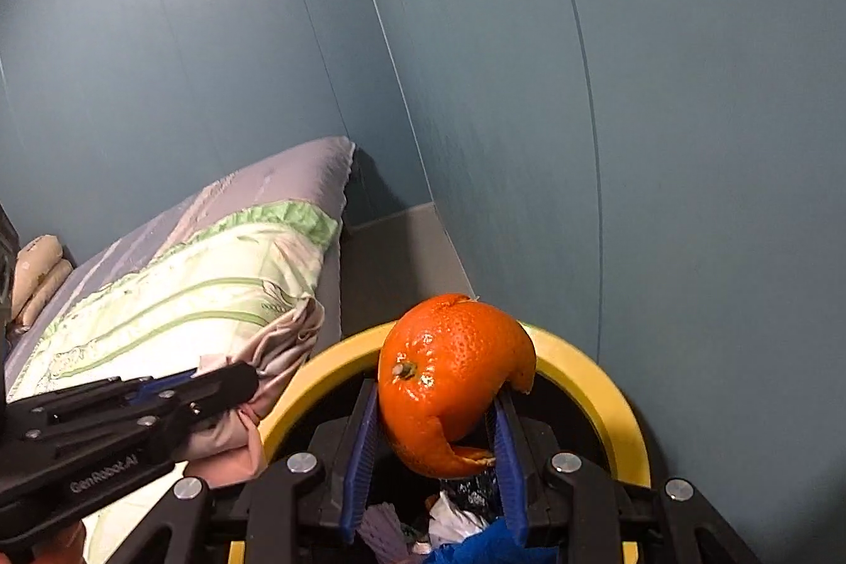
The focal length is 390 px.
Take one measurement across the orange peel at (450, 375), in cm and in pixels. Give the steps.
Real size ≈ 5.4 cm
Opposite edges: (402, 459), (491, 306)
Apparent size = √((491 - 402)² + (459 - 306)²) = 177 px
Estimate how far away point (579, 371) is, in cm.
24.0
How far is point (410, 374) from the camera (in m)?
0.11
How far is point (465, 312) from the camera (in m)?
0.12
